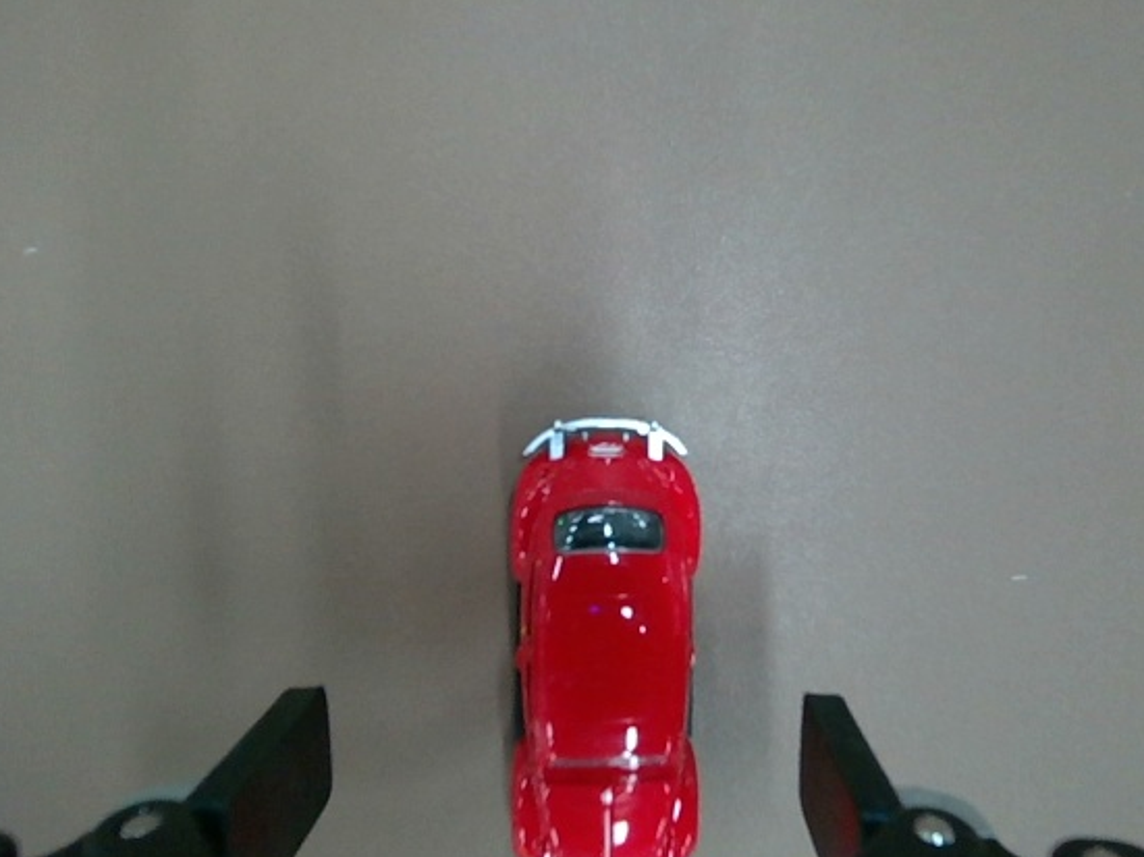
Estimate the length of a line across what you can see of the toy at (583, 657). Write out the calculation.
Actual size ≈ 4.0 cm
Edges: (515, 657), (694, 657)
Apparent size = 694 − 515 = 179 px
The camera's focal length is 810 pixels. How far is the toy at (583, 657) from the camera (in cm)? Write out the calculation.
Distance from the camera = focal length × actual size ÷ apparent size = 810 × 4.0 ÷ 179 = 18.1 cm
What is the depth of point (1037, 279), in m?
0.211
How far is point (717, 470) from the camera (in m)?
0.206
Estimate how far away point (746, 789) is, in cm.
20.8
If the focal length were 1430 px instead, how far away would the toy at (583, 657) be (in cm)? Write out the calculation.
Distance from the camera = focal length × actual size ÷ apparent size = 1430 × 4.0 ÷ 179 = 32.0 cm
